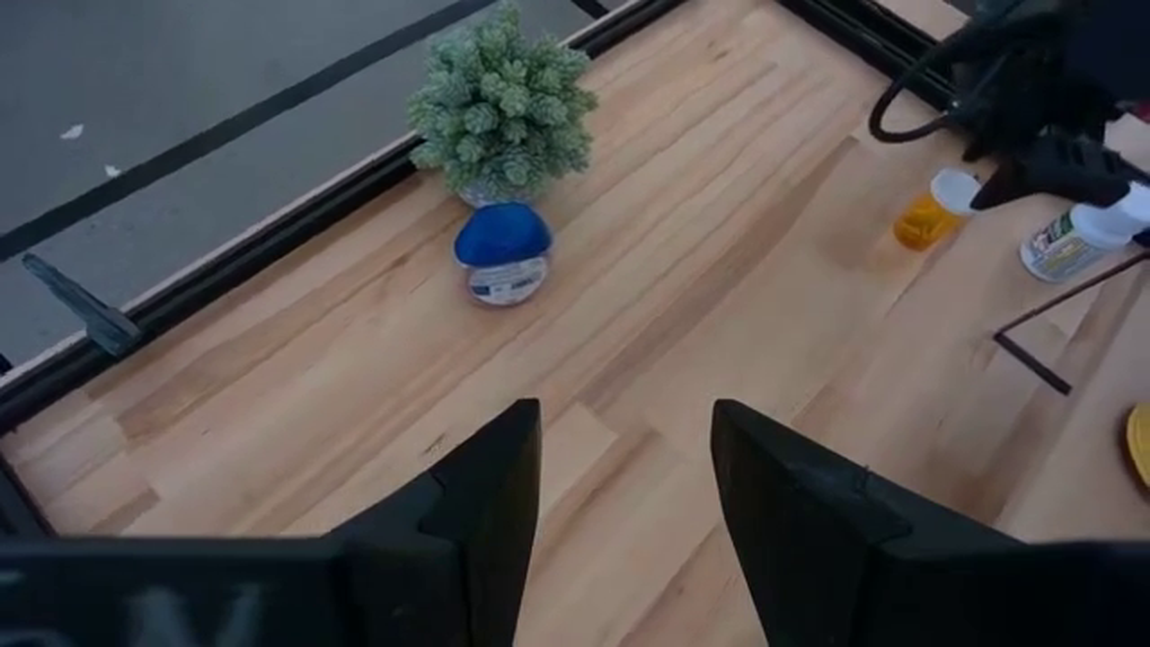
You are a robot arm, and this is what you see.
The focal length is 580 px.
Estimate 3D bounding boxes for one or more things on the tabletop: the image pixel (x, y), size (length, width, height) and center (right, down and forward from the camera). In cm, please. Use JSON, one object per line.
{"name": "blue dental floss container", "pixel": [504, 248], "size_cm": [6.5, 4.0, 9.3], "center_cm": [-5.4, -4.3, 44.1]}

